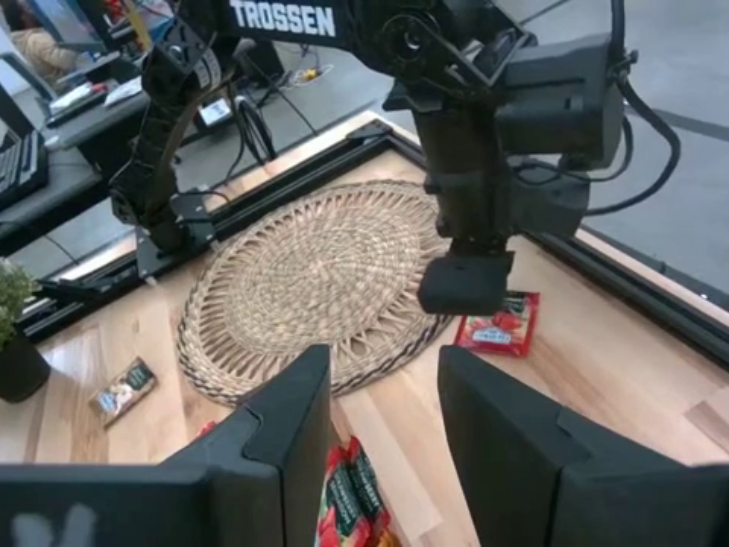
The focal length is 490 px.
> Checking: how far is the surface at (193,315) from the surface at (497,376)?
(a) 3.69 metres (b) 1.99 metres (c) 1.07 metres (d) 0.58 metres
d
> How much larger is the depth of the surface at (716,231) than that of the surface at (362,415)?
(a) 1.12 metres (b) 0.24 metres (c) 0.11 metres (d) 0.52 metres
a
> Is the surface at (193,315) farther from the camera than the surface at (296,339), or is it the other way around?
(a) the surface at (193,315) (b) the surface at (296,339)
a
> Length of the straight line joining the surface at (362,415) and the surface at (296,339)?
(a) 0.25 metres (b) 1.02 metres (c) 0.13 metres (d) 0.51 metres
c
